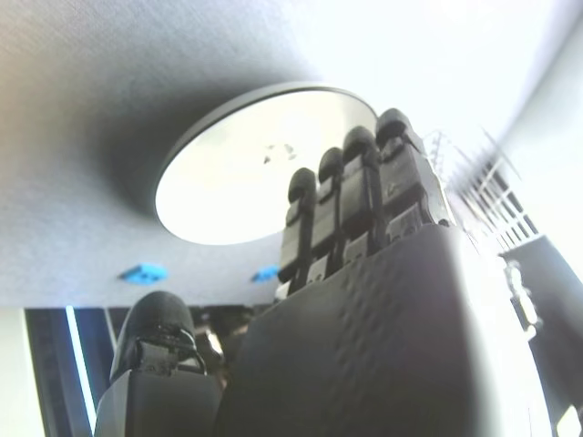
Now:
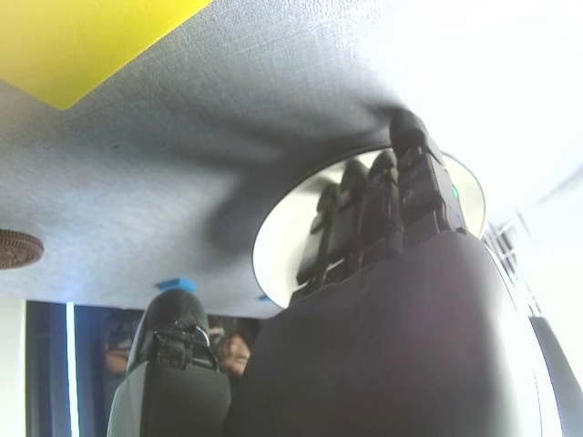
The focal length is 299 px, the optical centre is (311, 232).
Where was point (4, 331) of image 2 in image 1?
[6, 345]
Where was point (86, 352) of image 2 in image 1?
[95, 352]
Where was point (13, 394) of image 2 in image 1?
[28, 400]
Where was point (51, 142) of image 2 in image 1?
out of view
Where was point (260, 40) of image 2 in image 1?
out of view
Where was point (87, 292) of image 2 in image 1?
[42, 279]
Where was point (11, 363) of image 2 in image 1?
[20, 373]
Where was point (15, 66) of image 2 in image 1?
out of view
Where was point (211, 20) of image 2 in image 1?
out of view
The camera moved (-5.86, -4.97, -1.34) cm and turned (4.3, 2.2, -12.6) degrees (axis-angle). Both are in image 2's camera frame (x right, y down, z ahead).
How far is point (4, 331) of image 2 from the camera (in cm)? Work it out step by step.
Same point in image 1: (6, 345)
Lens distortion: too large to triangulate
Depth by eye: about 42.2 cm
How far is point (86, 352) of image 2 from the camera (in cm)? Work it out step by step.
Same point in image 1: (95, 352)
Lens distortion: small
With the camera's turn undone = (95, 352) rotated by (-4.3, -2.2, 12.6) degrees = (46, 328)
Parallax in x = 46 - 86 = -40 px
Pixels from centre = 46 - 311 = -265 px
Depth = (focal length * move right - pixels from centre * move ahead) / parallax = (299 * (-5.86) - (-265) * (-1.34)) / (-40) = (-1752.14 - 355.1) / (-40) = -2107.24 / (-40) = 52.7 cm
